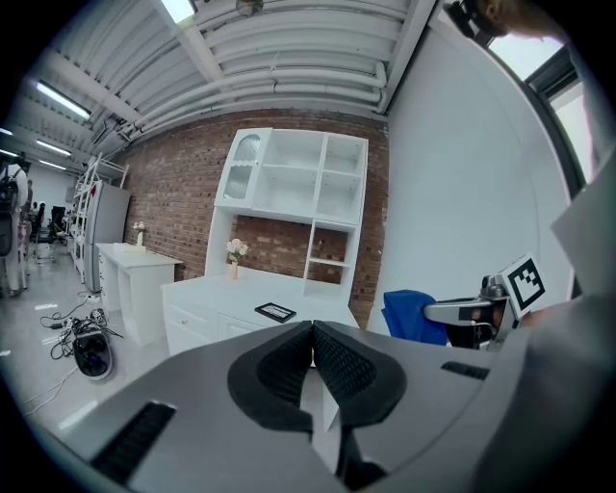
please estimate depth for the spot at pixel x=354, y=337
Use a full sentence. Answer: The image puts the spot at pixel x=354, y=337 at a depth of 83 millimetres.
What's the distance to the spot at pixel x=225, y=207 from the camera position? Use a full sentence. Answer: The depth of the spot at pixel x=225, y=207 is 911 millimetres.
Determine whether the spot at pixel x=204, y=166 is positioned at a distance of less than 3000 millimetres from the camera. Yes or no? Answer: yes
Distance of the spot at pixel x=401, y=229 from the lens? Use a full sentence. Answer: The depth of the spot at pixel x=401, y=229 is 935 millimetres.
Is the spot at pixel x=322, y=228 less than 2000 millimetres out from the lens? Yes or no? Answer: yes
camera to the spot at pixel x=218, y=124 distance pls
Use a full sentence. Answer: The z-distance from the camera to the spot at pixel x=218, y=124 is 1248 millimetres.
